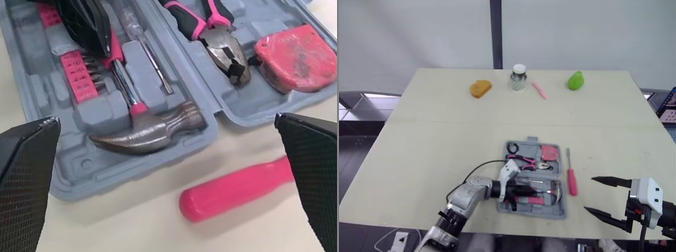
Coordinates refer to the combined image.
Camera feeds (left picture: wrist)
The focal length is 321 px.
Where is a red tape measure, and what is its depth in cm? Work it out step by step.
Pixel: (297, 59)
Edge pixels: (263, 75), (330, 47)
Span in pixels = √((330 − 263)² + (75 − 47)²) = 73 px
Physical span ≈ 5.9 cm
Depth = focal length × physical span / span in pixels = 321 × 5.9 / 73 = 25.9 cm
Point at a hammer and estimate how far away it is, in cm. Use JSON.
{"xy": [144, 130], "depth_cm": 21.4}
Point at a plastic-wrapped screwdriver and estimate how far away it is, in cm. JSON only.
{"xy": [141, 45], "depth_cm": 25.8}
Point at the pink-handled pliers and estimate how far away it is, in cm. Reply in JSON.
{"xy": [218, 9], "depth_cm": 27.4}
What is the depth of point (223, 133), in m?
0.237
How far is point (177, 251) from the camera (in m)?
0.196
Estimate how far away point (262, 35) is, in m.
0.265
